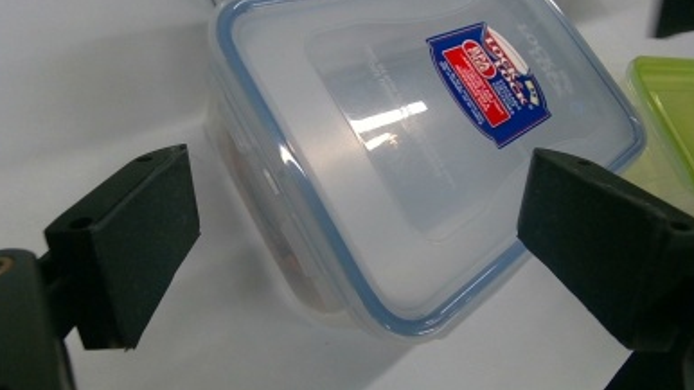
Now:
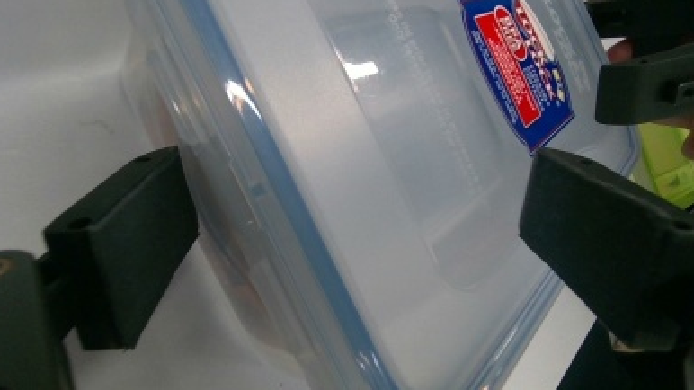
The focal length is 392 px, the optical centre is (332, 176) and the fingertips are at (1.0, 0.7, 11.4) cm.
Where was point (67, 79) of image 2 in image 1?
[172, 129]
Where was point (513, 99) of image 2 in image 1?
[480, 107]
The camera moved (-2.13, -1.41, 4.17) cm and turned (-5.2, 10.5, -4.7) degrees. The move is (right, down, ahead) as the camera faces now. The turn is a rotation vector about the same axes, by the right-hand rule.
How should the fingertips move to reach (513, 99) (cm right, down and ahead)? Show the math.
Match in image 1: (480, 107)
Lens distortion: small
With the camera's turn undone = (480, 107) rotated by (5.2, -10.5, 4.7) degrees = (411, 83)
Parallax in x = 411 - 513 = -102 px
Pixels from centre = 411 - 332 = 79 px
Depth = (focal length · move right - pixels from centre · move ahead) / parallax = (392 · (-2.13) - 79 · 4.17) / (-102) = (-834.96 - 329.43) / (-102) = -1164.39 / (-102) = 11.4 cm
Right of the camera = (x - centre x) · depth / focal length = (513 - 332) · 11.4 / 392 = 5.3 cm
Down from the camera = (y - centre y) · depth / focal length = (99 - 176) · 11.4 / 392 = -2.2 cm
Offset = (right, down, depth) - fingertips = (5.3, -2.2, 11.4) - (1.0, 0.7, 11.4) = (4.3, -2.9, 0.0) cm
Would closing now pinch that exact spot? no
